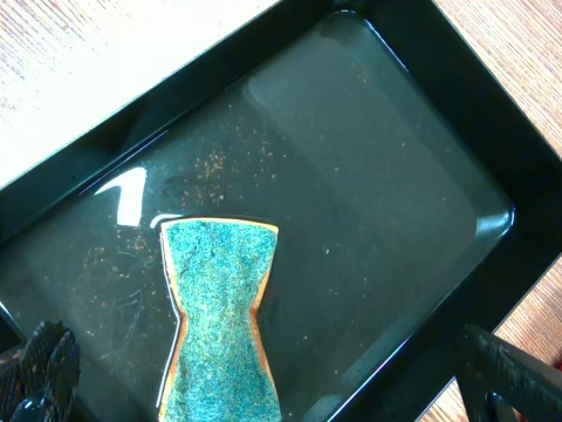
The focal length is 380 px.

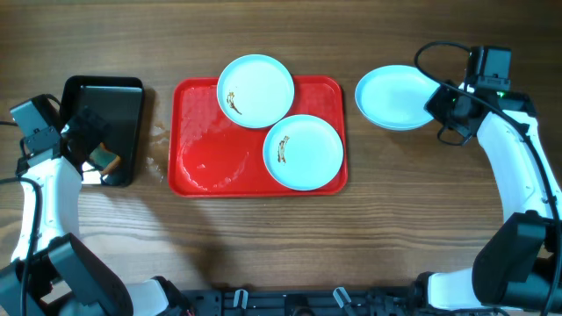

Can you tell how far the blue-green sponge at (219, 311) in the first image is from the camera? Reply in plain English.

Maybe 157 millimeters.

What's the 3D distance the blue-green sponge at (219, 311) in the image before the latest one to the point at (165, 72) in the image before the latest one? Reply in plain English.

134 millimeters

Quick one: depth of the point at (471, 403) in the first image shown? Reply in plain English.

Roughly 90 millimeters from the viewpoint.

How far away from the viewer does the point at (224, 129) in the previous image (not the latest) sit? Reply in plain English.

Around 208 millimeters.

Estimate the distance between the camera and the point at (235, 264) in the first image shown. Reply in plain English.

Approximately 159 millimeters.

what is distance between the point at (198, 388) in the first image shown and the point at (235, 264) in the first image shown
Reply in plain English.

approx 55 millimeters

